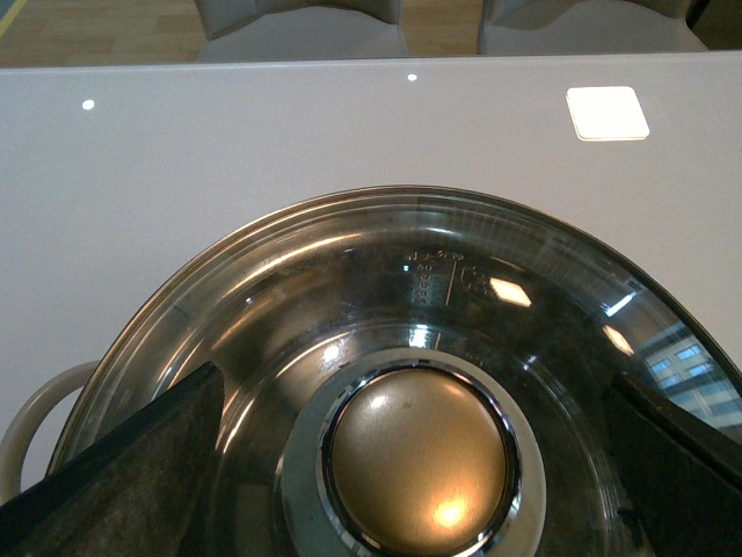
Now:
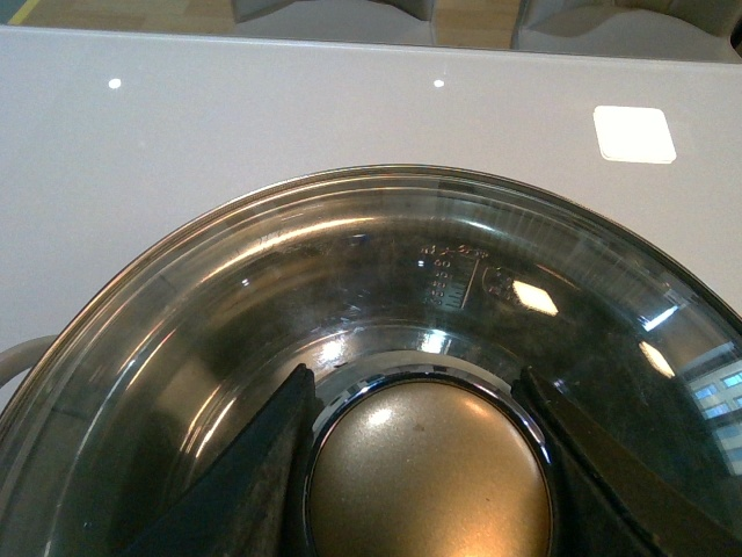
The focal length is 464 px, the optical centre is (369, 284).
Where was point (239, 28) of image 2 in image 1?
[211, 48]
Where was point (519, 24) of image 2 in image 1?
[484, 21]
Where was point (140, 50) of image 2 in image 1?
[122, 82]
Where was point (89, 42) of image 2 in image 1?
[72, 78]
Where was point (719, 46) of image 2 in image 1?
[676, 28]
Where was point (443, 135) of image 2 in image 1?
[421, 140]
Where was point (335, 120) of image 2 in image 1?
[317, 134]
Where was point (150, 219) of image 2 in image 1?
[150, 246]
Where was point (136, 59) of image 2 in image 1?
[119, 92]
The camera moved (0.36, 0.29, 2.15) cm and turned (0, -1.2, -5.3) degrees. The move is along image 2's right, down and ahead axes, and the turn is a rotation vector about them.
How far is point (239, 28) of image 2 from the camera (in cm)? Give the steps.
Same point in image 1: (211, 48)
Lens distortion: small
Corrected for the turn = (211, 48) rotated by (0, 1.2, 5.3) degrees = (244, 36)
Shift in y = 36 - 28 = 8 px, too small to triangulate
Depth by eye ≈ 102.8 cm
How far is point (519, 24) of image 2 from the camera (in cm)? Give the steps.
Same point in image 1: (484, 21)
Lens distortion: small
Corrected for the turn = (484, 21) rotated by (0, 1.2, 5.3) degrees = (518, 32)
Shift in y = 32 - 24 = 8 px, too small to triangulate
Depth by eye ≈ 101.0 cm
